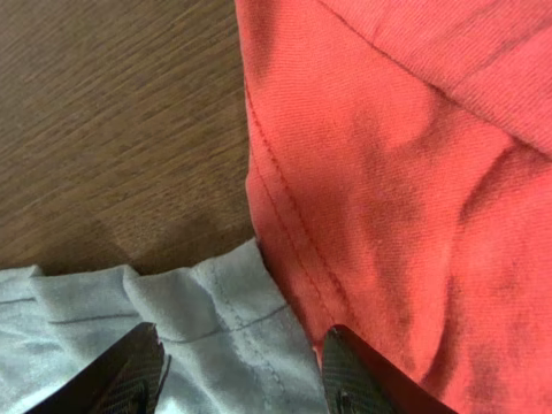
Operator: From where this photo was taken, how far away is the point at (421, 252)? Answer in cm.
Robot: Measured from the camera, the point at (421, 252) is 9.5 cm away.
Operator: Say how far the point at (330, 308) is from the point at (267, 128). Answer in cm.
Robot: From the point at (330, 308) to the point at (267, 128) it is 5.3 cm.
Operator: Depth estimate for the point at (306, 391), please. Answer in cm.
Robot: The point at (306, 391) has a depth from the camera of 10.8 cm.
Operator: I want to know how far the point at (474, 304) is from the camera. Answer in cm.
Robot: The point at (474, 304) appears at a camera distance of 9.3 cm.
